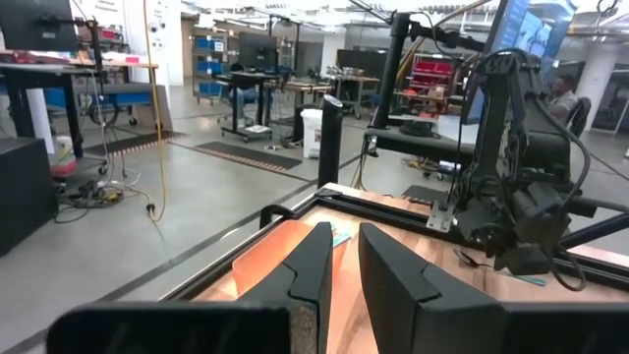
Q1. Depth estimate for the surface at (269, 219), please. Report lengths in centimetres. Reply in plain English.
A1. The camera is 73 cm from the surface at (269, 219).

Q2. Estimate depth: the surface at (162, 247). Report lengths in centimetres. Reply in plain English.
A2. The depth is 210 cm.

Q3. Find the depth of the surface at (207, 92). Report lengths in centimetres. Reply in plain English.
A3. About 550 cm.

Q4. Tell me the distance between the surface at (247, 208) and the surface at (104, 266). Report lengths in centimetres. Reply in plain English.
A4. They're about 113 cm apart.

